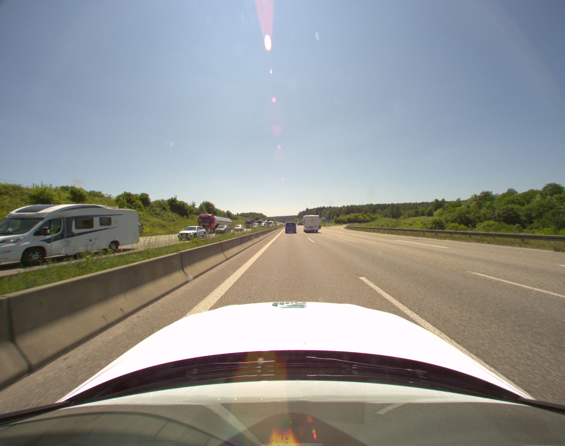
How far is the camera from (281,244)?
51.7 feet

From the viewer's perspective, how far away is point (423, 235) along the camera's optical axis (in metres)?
22.5

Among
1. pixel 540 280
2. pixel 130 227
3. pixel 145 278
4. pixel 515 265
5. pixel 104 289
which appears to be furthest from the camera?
pixel 130 227

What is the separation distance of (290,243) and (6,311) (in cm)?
1466

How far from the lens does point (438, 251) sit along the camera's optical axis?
11.2m

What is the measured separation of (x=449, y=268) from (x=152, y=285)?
851 cm

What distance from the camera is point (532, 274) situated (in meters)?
5.98

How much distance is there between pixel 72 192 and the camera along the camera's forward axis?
32.1 meters

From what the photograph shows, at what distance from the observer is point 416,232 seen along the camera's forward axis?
83.0 ft

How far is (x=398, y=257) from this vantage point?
908 centimetres

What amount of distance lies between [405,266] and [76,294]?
838 cm

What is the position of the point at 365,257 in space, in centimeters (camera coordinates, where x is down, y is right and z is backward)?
(157, 345, -931)

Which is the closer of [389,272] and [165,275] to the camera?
[165,275]

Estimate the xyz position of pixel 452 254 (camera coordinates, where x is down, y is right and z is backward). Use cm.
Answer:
(151, 780, -992)

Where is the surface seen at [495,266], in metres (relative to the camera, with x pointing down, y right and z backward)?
(1.49, 7.13, -7.20)

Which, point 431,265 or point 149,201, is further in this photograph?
point 149,201

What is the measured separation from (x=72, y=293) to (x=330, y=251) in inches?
391

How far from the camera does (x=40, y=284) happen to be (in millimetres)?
2752

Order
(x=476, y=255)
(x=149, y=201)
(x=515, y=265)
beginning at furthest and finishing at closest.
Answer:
(x=149, y=201) > (x=476, y=255) > (x=515, y=265)

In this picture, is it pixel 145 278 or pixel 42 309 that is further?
pixel 145 278

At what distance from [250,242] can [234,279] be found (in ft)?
31.4

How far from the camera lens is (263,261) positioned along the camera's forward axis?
8638mm

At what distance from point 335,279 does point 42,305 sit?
212 inches
